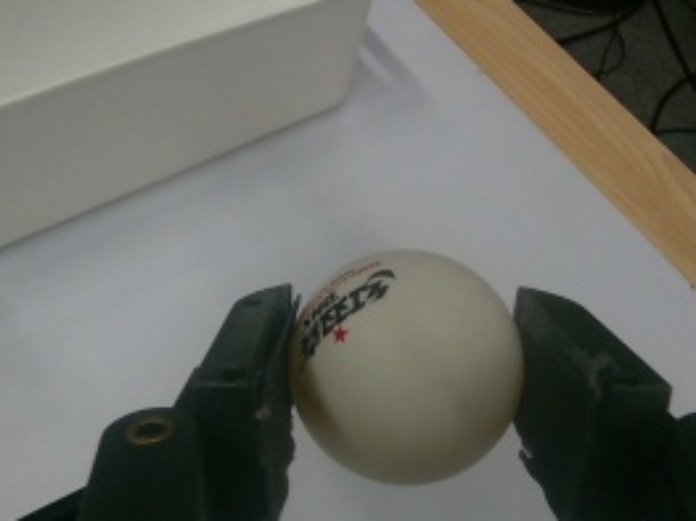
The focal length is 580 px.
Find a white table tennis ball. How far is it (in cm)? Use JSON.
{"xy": [406, 347], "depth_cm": 8.6}
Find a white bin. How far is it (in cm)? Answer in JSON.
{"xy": [56, 93], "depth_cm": 23.1}
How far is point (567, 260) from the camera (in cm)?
34.6
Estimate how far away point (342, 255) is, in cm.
32.5
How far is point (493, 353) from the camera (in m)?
0.089
